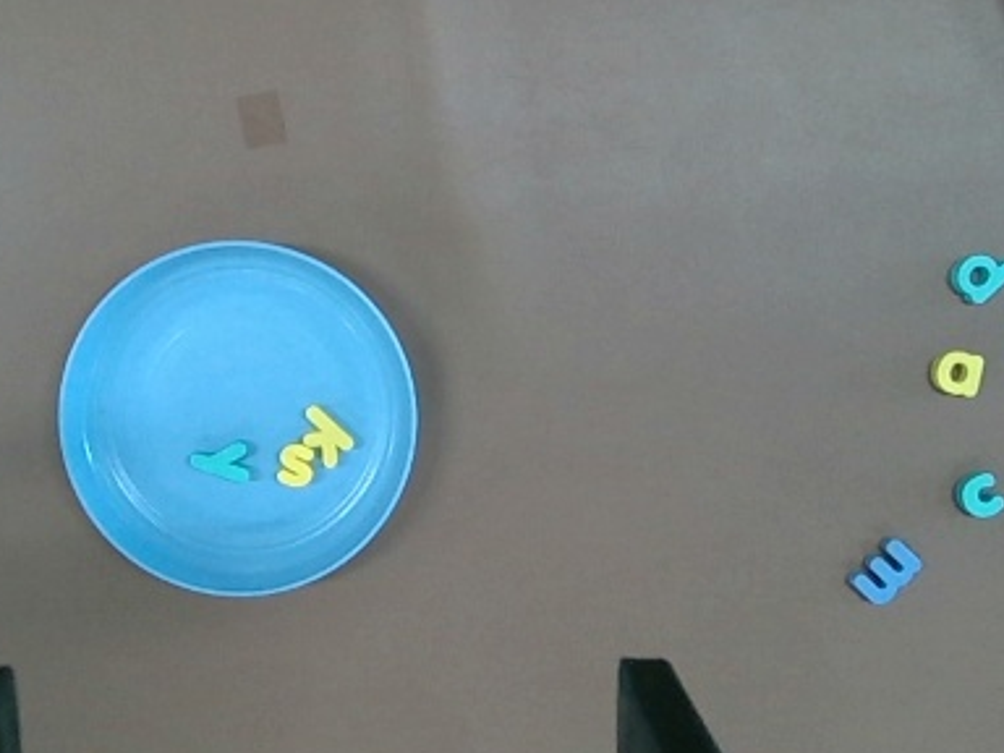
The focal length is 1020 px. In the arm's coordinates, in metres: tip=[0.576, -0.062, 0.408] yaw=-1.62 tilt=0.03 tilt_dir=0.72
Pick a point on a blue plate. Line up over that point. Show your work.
Blue plate: at (213, 359)
Spot straight below the gripper: (385, 362)
Error right in the image ≈ -0.097 m
Error up in the image ≈ 0.003 m
Image right, in the arm's axes = (cos(yaw), sin(yaw)) = (cos(-1.62), sin(-1.62)) = (-0.049, -0.999)
Image up, in the arm's axes = (-sin(yaw), cos(yaw)) = (0.999, -0.049)
Move = error right * image right + error up * image up = -0.097 * (-0.049, -0.999) + 0.003 * (0.999, -0.049) = (0.008, 0.097) m
Target = tip + move = (0.576, -0.062) + (0.008, 0.097) = (0.584, 0.035) m
Distance to move = sqrt(0.008^2 + 0.097^2) = 0.097 m
Lined up to begin with (within 0.02 m)? 0.097 >= 0.02, so no
